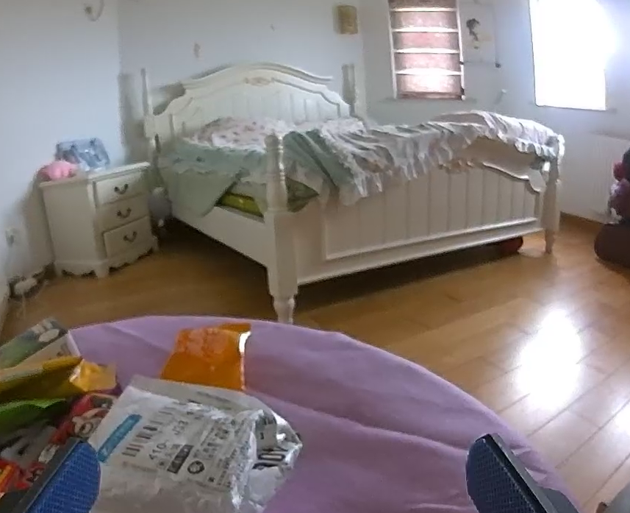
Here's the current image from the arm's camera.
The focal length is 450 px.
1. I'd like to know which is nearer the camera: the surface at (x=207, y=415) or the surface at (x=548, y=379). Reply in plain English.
The surface at (x=207, y=415).
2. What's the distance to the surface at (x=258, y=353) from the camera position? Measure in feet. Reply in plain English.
Roughly 1.1ft from the viewpoint.
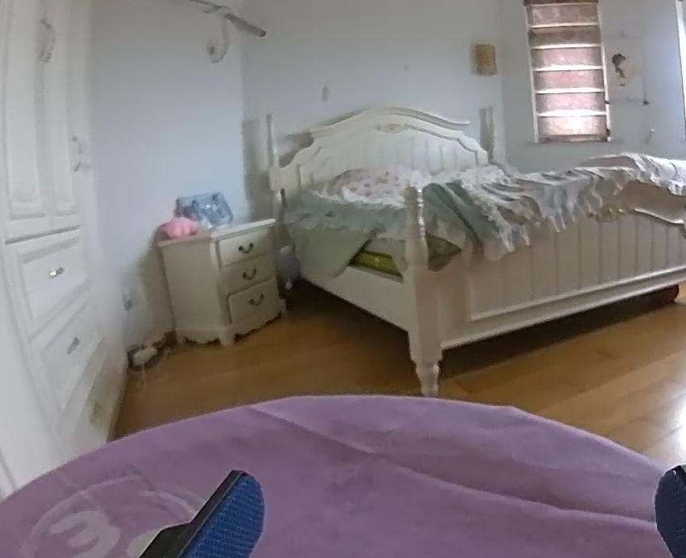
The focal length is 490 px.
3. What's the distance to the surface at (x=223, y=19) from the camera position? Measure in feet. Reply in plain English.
Roughly 9.7ft from the viewpoint.
